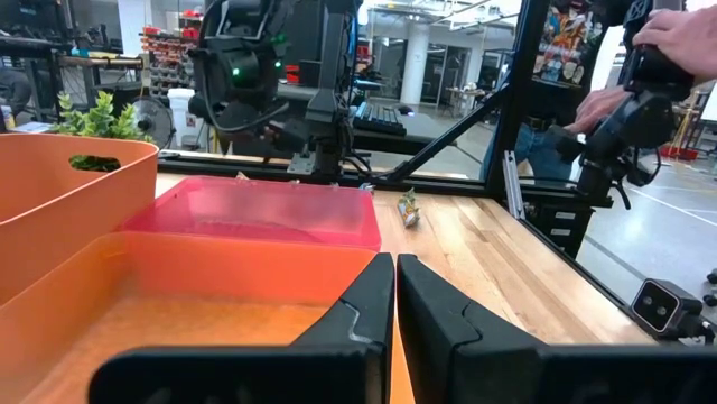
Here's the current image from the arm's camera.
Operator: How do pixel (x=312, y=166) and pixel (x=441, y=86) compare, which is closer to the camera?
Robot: From the camera's viewpoint, the closer of pixel (x=312, y=166) and pixel (x=441, y=86) is pixel (x=312, y=166).
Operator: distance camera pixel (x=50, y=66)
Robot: The depth of pixel (x=50, y=66) is 9 feet.
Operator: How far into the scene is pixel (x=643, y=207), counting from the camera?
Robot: In camera coordinates, pixel (x=643, y=207) has a depth of 10 feet.
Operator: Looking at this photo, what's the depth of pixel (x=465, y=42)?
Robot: The camera's distance to pixel (x=465, y=42) comes out to 14 feet.
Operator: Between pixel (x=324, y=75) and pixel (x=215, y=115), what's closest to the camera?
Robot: Between pixel (x=324, y=75) and pixel (x=215, y=115), the one closer to the camera is pixel (x=215, y=115).
